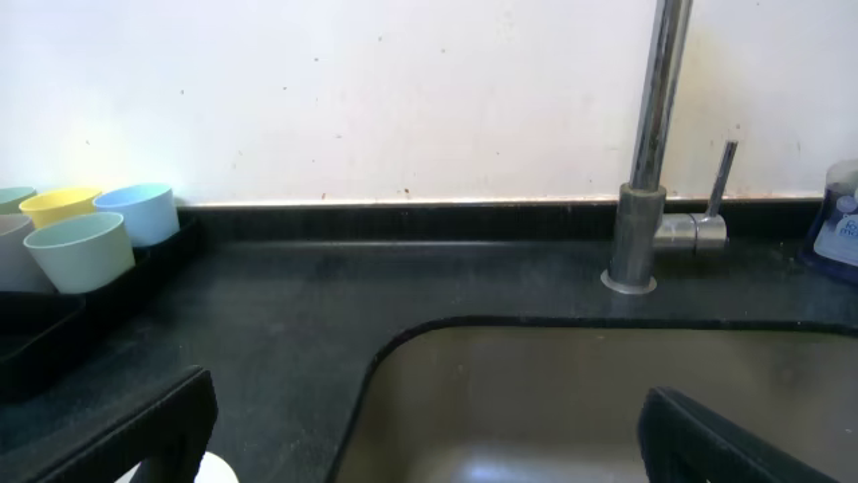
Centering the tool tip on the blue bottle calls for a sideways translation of 33.0 cm to the right.
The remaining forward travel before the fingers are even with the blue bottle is 27.4 cm.
